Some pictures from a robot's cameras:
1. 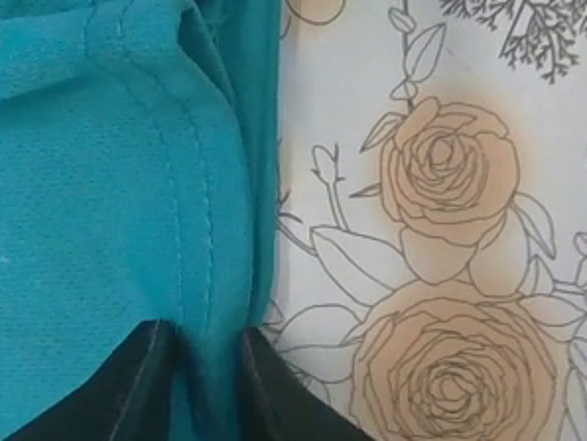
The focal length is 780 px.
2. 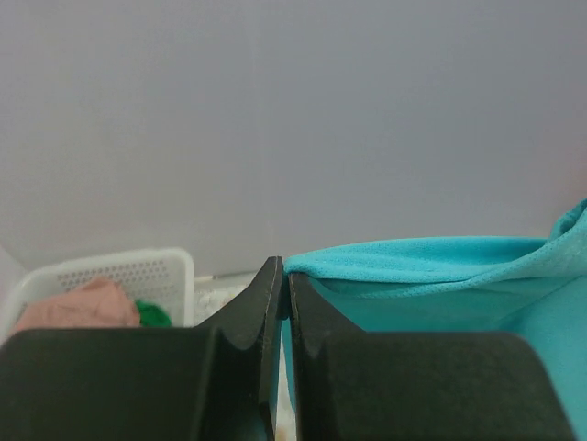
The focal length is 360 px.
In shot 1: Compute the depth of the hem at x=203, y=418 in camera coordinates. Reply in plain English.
Around 0.147 m.
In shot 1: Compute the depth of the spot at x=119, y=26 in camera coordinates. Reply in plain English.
About 0.136 m.
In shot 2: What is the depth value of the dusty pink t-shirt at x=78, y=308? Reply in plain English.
Roughly 0.505 m from the viewpoint.
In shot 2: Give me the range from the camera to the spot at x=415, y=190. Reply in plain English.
It's 0.545 m away.
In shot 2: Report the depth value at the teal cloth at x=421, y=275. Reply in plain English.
Looks like 0.135 m.
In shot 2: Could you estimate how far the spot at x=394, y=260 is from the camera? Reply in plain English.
I'd say 0.141 m.
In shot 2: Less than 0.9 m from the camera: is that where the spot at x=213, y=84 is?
yes
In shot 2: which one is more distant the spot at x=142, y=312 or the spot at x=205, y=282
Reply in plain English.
The spot at x=205, y=282, it's more distant.
